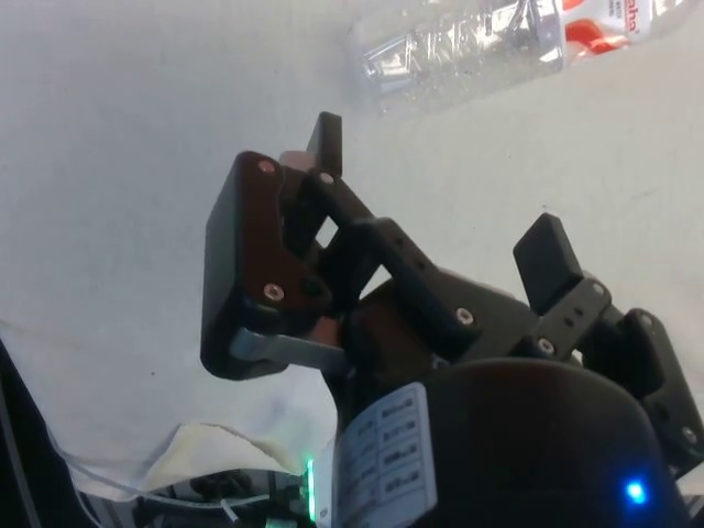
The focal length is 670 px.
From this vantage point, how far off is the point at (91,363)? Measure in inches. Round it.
Approximately 24 inches.

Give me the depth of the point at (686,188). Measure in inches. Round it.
Approximately 20 inches.

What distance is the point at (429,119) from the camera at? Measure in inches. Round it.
Approximately 18 inches.

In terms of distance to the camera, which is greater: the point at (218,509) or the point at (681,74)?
The point at (218,509).

